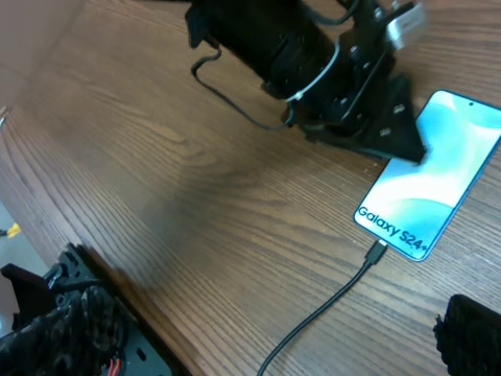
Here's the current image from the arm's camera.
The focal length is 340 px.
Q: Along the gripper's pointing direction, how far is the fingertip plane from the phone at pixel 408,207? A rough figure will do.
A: 8 in
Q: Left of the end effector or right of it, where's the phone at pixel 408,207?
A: Right
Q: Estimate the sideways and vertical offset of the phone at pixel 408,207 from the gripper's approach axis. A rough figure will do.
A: Right 5 in; down 3 in
